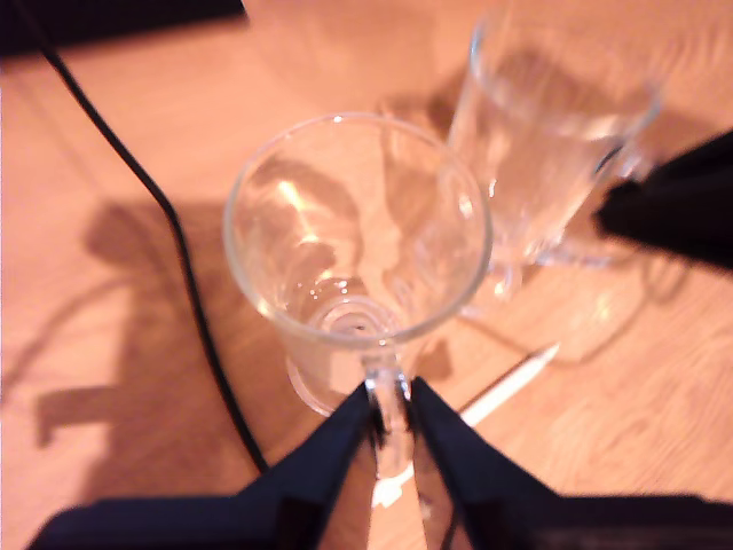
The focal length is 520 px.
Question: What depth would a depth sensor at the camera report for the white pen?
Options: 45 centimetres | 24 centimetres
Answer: 24 centimetres

